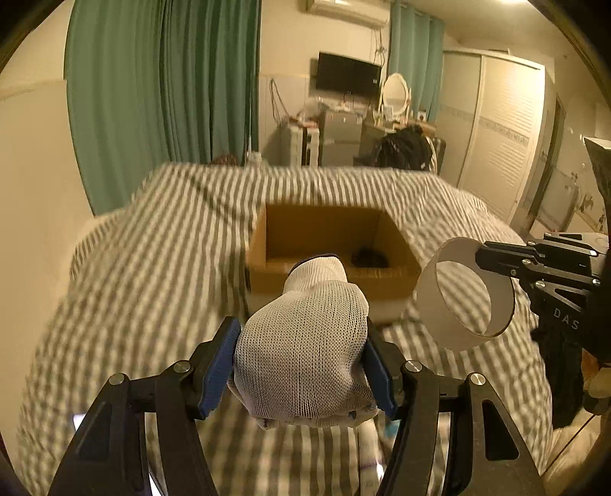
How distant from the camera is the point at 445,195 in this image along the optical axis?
0.575 meters

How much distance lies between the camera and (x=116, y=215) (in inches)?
20.83

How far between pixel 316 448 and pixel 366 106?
2.810m

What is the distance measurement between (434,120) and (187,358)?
11.326 ft

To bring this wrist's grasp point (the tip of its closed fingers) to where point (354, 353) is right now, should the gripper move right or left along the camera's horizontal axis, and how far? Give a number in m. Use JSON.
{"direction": "right", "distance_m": 0.025}

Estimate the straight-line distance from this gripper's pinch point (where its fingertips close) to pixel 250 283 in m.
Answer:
0.145

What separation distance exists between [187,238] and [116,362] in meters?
0.244

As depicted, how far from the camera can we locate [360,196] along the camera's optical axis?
57.1cm

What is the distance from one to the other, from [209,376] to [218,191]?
0.485 m

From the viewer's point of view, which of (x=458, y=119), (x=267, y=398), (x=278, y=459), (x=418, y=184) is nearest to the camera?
(x=267, y=398)

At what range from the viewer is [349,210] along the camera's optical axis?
41.0 cm

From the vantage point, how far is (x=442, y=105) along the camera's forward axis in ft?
6.898

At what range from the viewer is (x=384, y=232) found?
1.295 feet

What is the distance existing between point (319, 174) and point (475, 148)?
256.4cm

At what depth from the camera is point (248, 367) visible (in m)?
0.092

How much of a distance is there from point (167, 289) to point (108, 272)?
8.9cm

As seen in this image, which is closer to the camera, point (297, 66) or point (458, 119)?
point (297, 66)

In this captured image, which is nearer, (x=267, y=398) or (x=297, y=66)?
(x=267, y=398)

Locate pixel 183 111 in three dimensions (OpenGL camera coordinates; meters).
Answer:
(-1.119, 1.463, -1.778)

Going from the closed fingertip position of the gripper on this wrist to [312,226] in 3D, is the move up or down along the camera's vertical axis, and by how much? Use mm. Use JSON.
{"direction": "up", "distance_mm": 95}

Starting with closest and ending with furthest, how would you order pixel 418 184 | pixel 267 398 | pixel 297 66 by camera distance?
pixel 267 398, pixel 418 184, pixel 297 66

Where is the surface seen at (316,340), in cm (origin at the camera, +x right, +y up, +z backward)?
(0.8, -3.4, -9.5)

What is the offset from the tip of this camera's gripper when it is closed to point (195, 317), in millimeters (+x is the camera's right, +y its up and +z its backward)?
(-118, -33, -121)

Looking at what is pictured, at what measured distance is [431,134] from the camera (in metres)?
2.048

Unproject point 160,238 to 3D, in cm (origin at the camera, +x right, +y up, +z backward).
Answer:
(-21.5, 3.4, -32.5)

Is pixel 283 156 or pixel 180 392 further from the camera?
pixel 283 156

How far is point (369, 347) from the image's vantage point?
0.090 metres
